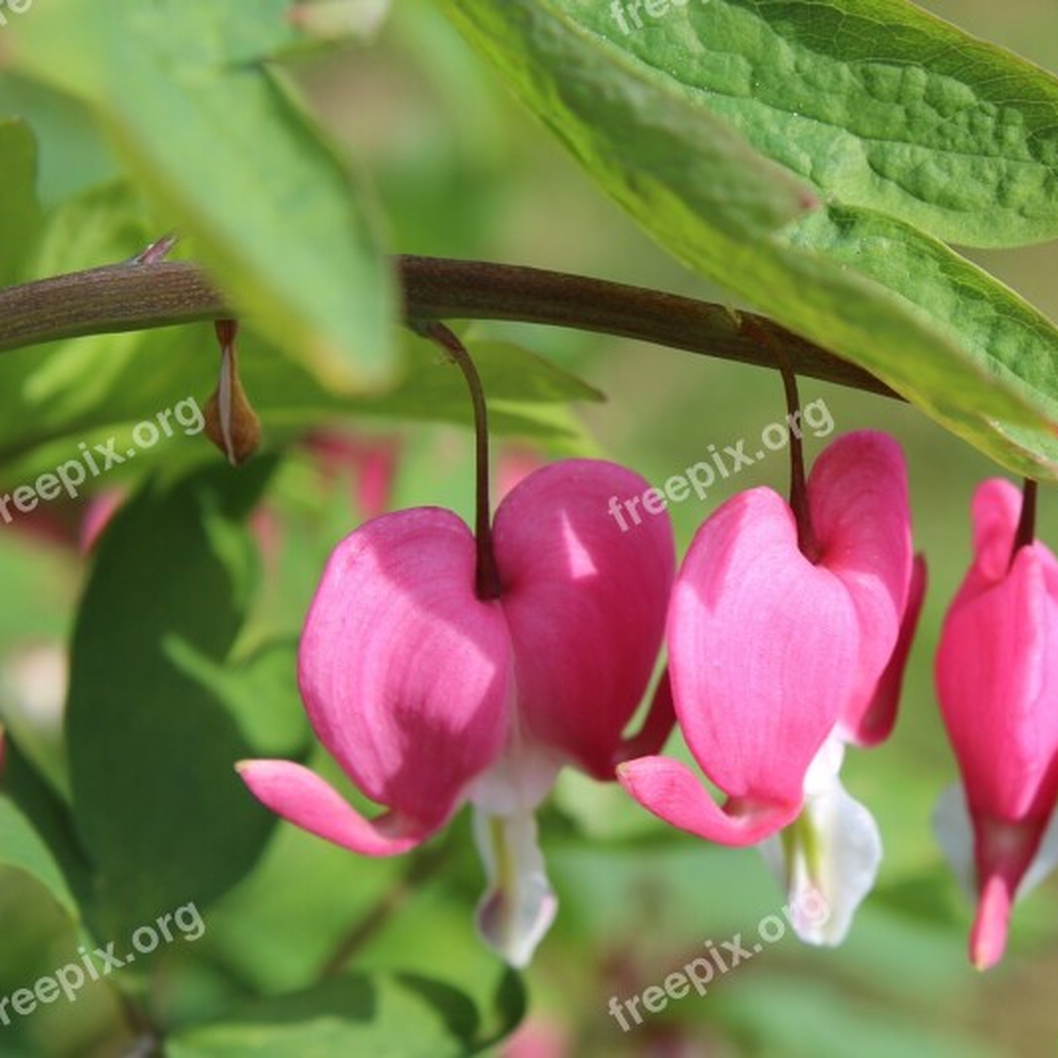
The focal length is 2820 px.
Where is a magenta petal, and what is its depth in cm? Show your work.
Location: (405, 663)
Edge pixels: (397, 513), (417, 826)
Size in pixels = sqrt((417 - 397)^2 + (826 - 513)^2) = 314 px
Physical size ≈ 1.7 cm
Depth = focal length * physical size / size in pixels = 2820 * 1.7 / 314 = 15.3 cm
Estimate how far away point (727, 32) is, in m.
0.14
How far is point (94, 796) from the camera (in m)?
0.17
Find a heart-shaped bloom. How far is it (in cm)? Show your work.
Location: (791, 673)
Edge pixels: (798, 931), (838, 439)
Size in pixels = sqrt((838 - 798)^2 + (931 - 439)^2) = 494 px
Physical size ≈ 2.7 cm
Depth = focal length * physical size / size in pixels = 2820 * 2.7 / 494 = 15.4 cm
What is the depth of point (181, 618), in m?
0.17
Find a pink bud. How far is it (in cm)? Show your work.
Location: (1011, 703)
Edge pixels: (991, 965), (1015, 489)
Size in pixels = sqrt((1015 - 991)^2 + (965 - 489)^2) = 477 px
Physical size ≈ 2.8 cm
Depth = focal length * physical size / size in pixels = 2820 * 2.8 / 477 = 16.6 cm
